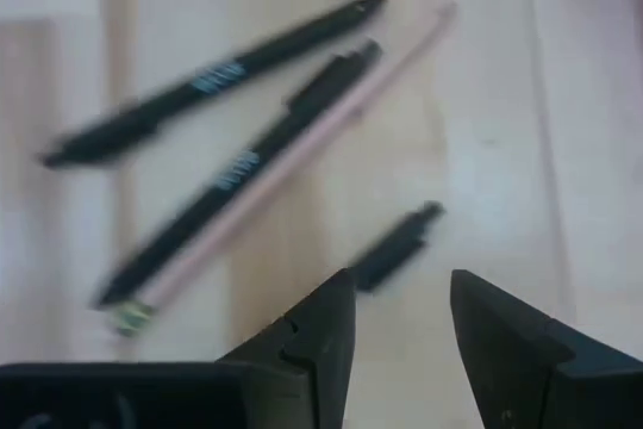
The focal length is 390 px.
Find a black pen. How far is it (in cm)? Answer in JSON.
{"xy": [320, 94], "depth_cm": 14.9}
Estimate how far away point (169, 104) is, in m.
0.15
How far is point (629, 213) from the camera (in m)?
0.16
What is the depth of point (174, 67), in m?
0.16
